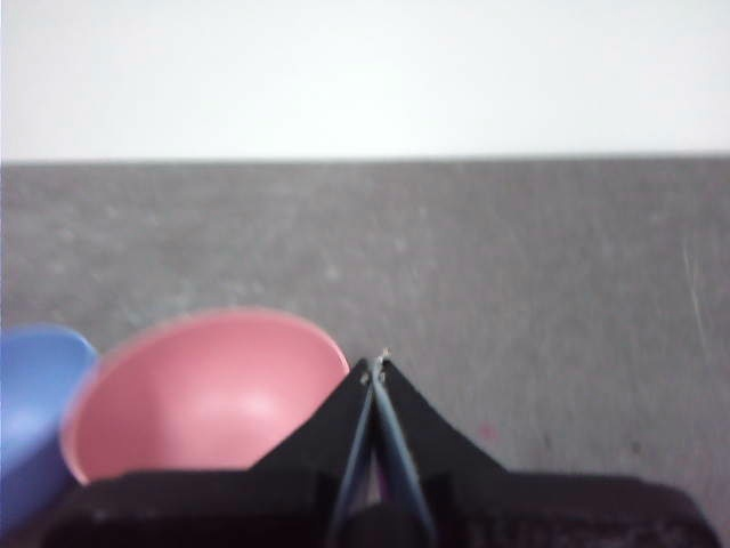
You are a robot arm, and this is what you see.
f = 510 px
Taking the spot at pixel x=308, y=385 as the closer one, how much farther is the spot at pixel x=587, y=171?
Around 13.9 inches
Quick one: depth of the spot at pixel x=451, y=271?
Around 19.9 inches
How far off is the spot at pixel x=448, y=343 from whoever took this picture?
Around 16.4 inches
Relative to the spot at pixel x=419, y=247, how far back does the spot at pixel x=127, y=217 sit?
Around 4.4 inches
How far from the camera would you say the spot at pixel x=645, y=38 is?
Around 26.0 inches
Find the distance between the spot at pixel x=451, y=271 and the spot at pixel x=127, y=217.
Around 16.8 inches
